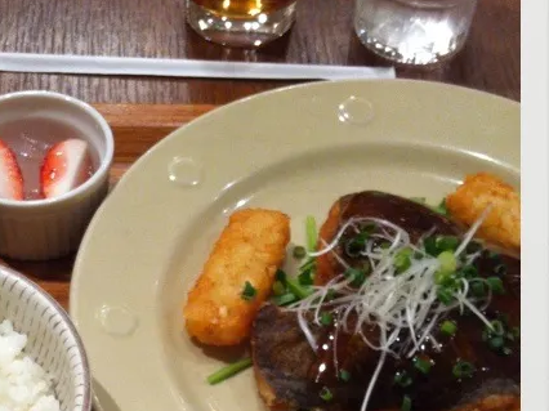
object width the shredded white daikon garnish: 7.8 cm
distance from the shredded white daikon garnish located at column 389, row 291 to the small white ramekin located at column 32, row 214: 15.1 cm
